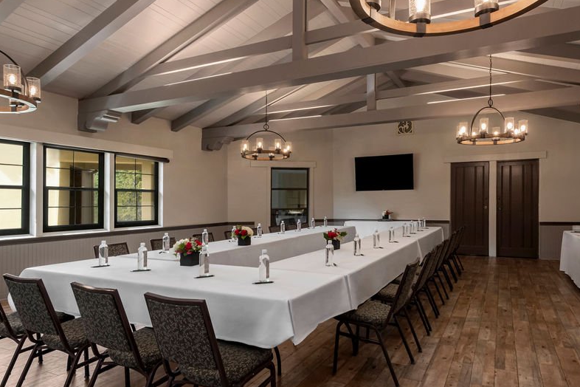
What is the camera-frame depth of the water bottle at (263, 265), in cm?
274.0
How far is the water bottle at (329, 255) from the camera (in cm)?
351.8
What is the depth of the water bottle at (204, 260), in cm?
296.8
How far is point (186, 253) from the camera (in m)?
3.387
